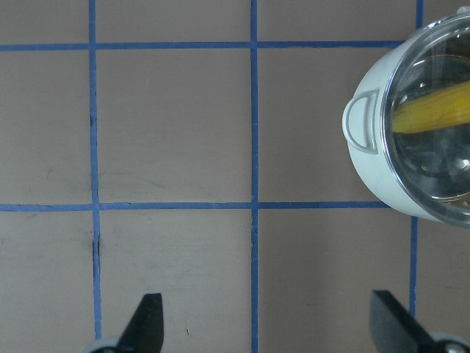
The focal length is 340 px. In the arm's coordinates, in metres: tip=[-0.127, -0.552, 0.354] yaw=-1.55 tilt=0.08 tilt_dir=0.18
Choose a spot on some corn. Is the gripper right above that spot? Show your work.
Corn: at (444, 108)
Where the gripper would land: (248, 209)
Offset right in the image ~ 0.241 m
Offset up in the image ~ 0.133 m
Image right, in the arm's axes = (cos(yaw), sin(yaw)) = (cos(-1.55), sin(-1.55)) = (0.021, -1.000)
Image up, in the arm's axes = (-sin(yaw), cos(yaw)) = (1.000, 0.021)
Move = offset right * image right + offset up * image up = 0.241 * (0.021, -1.000) + 0.133 * (1.000, 0.021) = (0.138, -0.238) m
Target = tip + move = (-0.127, -0.552) + (0.138, -0.238) = (0.011, -0.790) m
Length of the move = sqrt(0.138**2 + (-0.238)**2) = 0.275 m
Lined up (within 0.02 m)? 0.275 >= 0.02, so no
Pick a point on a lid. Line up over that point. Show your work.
Lid: at (427, 103)
Where the gripper would land: (248, 209)
Offset right in the image ~ 0.222 m
Offset up in the image ~ 0.140 m
Image right, in the arm's axes = (cos(yaw), sin(yaw)) = (cos(-1.55), sin(-1.55)) = (0.021, -1.000)
Image up, in the arm's axes = (-sin(yaw), cos(yaw)) = (1.000, 0.021)
Move = offset right * image right + offset up * image up = 0.222 * (0.021, -1.000) + 0.140 * (1.000, 0.021) = (0.145, -0.219) m
Target = tip + move = (-0.127, -0.552) + (0.145, -0.219) = (0.018, -0.771) m
Length of the move = sqrt(0.145**2 + (-0.219)**2) = 0.263 m
Lined up before the move (within 0.02 m)? 0.263 >= 0.02, so no
